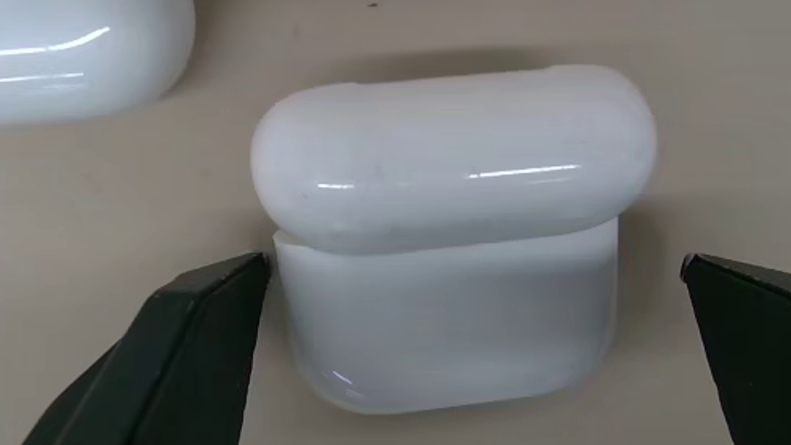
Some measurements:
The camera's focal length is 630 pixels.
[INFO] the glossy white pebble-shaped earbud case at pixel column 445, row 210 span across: 4.9 centimeters
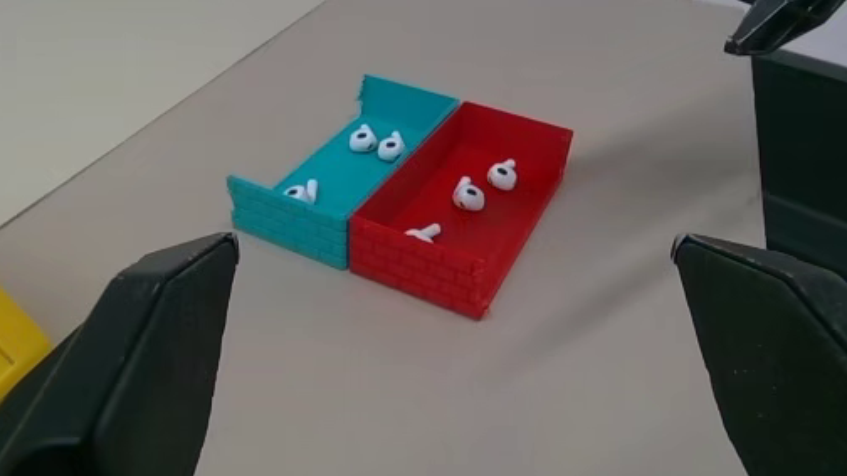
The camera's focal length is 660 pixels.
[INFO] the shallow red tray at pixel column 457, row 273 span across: 7.8 centimeters
